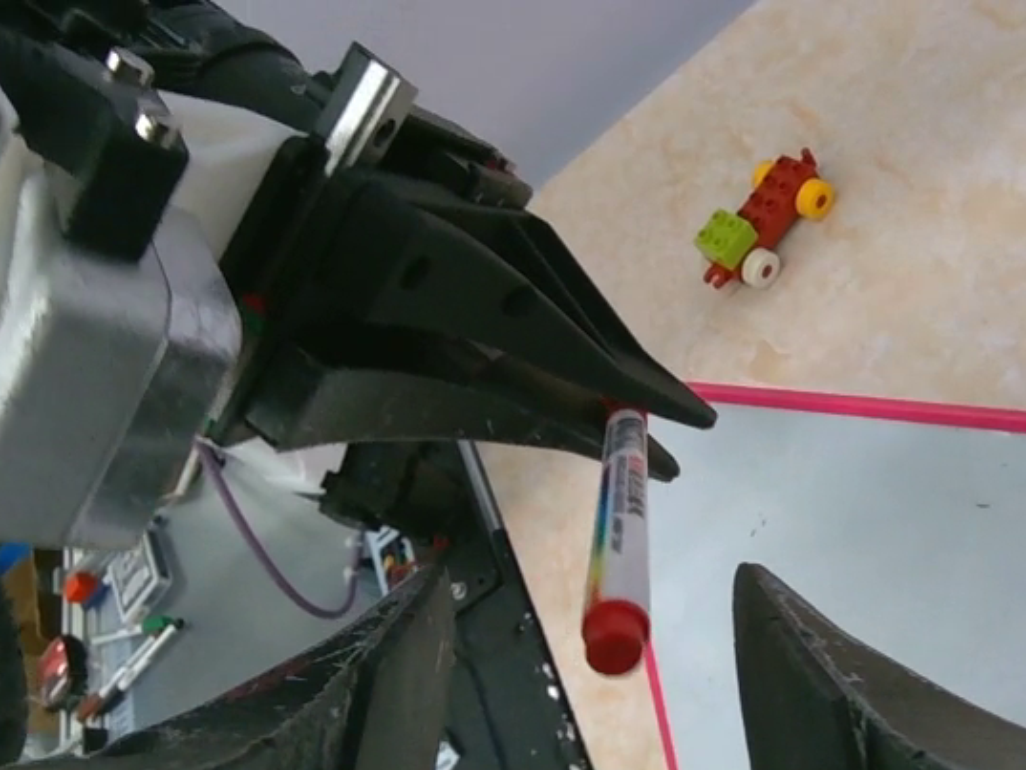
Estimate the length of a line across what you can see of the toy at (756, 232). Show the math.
True size ≈ 11.2 cm
Edges: (710, 283), (816, 168)
Size in pixels = √((816 − 710)² + (283 − 168)²) = 156 px
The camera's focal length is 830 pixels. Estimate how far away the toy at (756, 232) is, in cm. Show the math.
Depth = focal length × true size ÷ size in pixels = 830 × 11.2 ÷ 156 = 59.6 cm
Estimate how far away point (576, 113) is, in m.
0.81
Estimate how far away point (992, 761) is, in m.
0.07
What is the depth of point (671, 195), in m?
0.70
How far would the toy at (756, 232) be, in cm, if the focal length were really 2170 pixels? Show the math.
Depth = focal length × true size ÷ size in pixels = 2170 × 11.2 ÷ 156 = 155.8 cm
